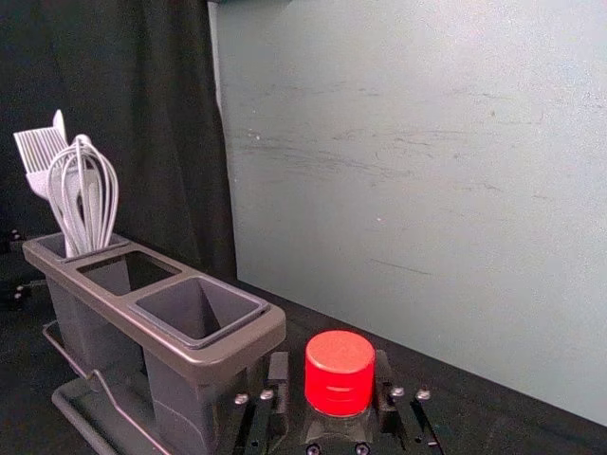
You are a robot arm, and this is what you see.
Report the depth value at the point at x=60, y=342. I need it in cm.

approx. 31.8 cm

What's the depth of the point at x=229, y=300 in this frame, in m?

approx. 0.220 m

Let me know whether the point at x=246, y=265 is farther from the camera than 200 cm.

no

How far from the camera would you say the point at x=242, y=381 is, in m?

approx. 0.195 m

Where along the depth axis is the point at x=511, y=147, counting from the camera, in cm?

approx. 57.1 cm

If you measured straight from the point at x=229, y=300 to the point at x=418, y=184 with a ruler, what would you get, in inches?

approx. 21.1 in

